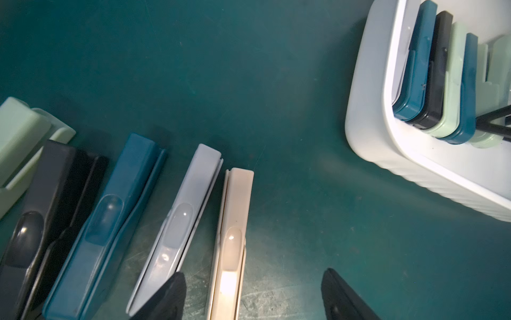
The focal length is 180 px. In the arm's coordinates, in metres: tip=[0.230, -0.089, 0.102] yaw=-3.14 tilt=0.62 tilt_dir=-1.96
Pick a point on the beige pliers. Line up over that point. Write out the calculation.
Beige pliers: pixel (235, 235)
Where the gripper would land: (236, 238)
Error right in the picture ≈ 0.000 m
Error up in the picture ≈ 0.002 m
Picture right, in the arm's axes = (cos(yaw), sin(yaw)) = (cos(-3.14), sin(-3.14)) = (-1.000, -0.002)
Picture up, in the arm's axes = (-sin(yaw), cos(yaw)) = (0.002, -1.000)
Move = error right × picture right + error up × picture up = 0.000 × (-1.000, -0.002) + 0.002 × (0.002, -1.000) = (0.000, -0.002) m
Goal = tip + move = (0.230, -0.089) + (0.000, -0.002) = (0.230, -0.091) m
Length of the move = √(0.000² + (-0.002)²) = 0.002 m
Lined up before the move (within 0.02 m)? 0.002 < 0.02, so yes
